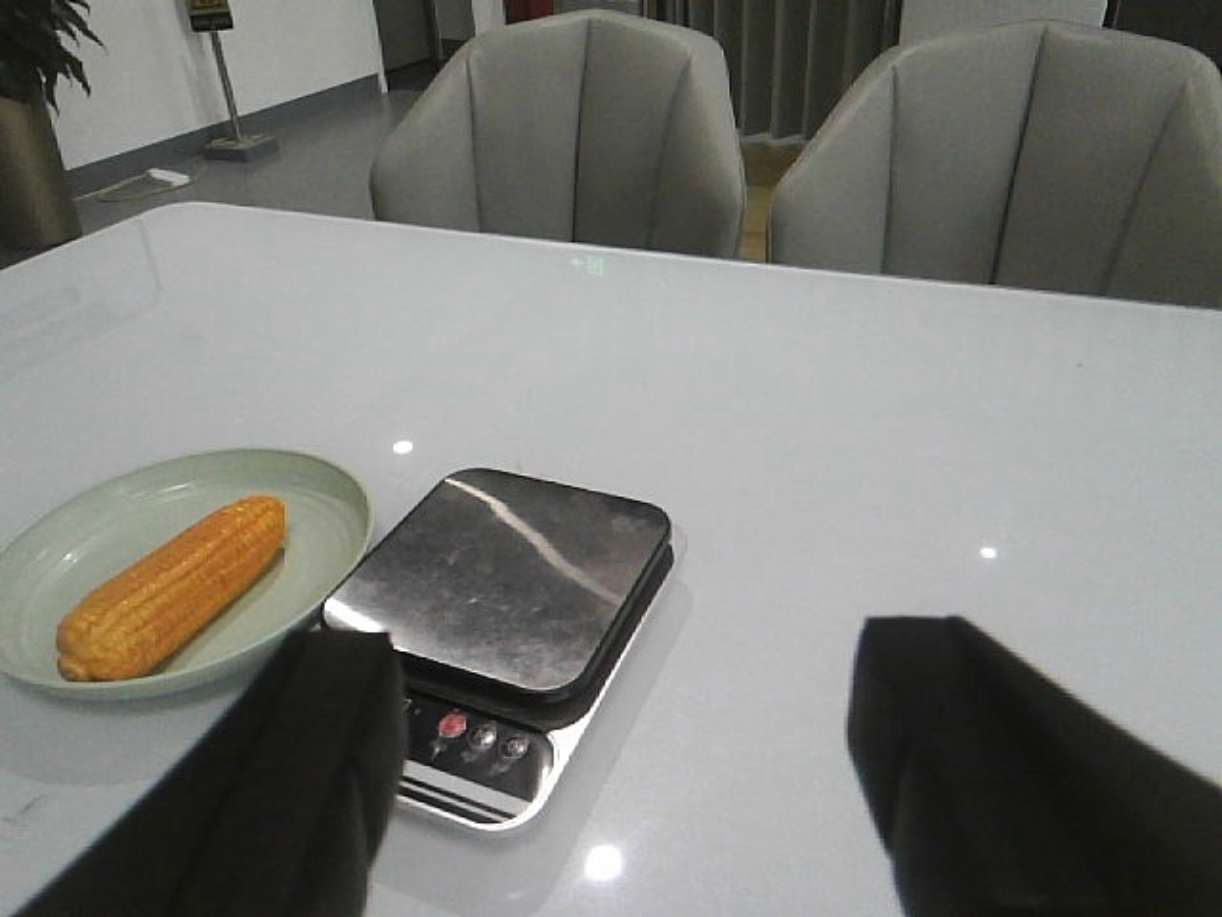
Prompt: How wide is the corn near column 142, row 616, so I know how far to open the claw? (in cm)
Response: approx. 4.4 centimeters

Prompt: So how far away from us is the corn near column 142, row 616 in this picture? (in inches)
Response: approx. 17.4 inches

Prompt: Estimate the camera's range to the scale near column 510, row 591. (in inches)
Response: approx. 17.6 inches

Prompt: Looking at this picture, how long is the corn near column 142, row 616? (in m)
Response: approx. 0.130 meters

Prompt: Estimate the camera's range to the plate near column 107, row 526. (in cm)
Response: approx. 55.1 centimeters

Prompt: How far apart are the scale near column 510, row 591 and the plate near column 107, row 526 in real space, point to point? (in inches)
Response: approx. 10.5 inches

